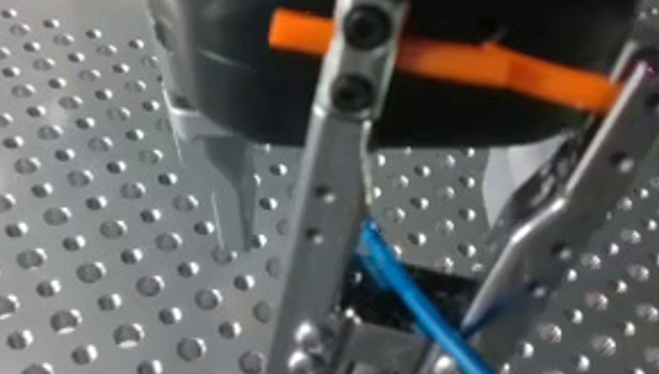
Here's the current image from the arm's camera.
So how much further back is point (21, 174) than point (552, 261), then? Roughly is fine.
18cm
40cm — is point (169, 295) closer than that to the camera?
Yes
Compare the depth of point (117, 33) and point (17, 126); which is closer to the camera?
Point (17, 126)
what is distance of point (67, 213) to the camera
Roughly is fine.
25cm
